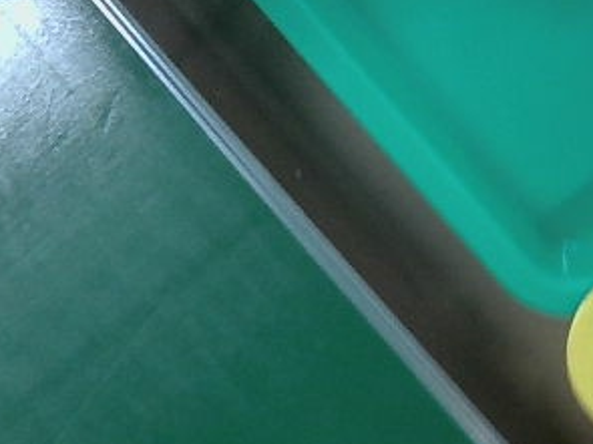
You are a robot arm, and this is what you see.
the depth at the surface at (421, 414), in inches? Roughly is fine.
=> Roughly 13 inches from the viewpoint.
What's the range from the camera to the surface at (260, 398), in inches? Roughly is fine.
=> Depth: 13 inches.
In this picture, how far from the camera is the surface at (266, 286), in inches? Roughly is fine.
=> Its depth is about 13 inches.
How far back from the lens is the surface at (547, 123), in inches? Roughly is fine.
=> Around 14 inches.
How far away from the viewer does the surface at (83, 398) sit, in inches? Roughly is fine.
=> 13 inches or so.
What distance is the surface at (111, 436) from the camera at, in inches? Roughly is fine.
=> I'd say 13 inches.
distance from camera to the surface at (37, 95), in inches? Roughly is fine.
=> It's about 13 inches away.
